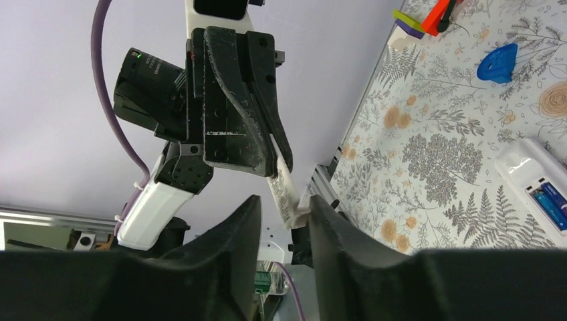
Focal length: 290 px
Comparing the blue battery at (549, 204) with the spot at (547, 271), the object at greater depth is the blue battery at (549, 204).
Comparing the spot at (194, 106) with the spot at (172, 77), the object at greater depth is the spot at (172, 77).
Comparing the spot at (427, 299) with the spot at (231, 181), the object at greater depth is the spot at (231, 181).
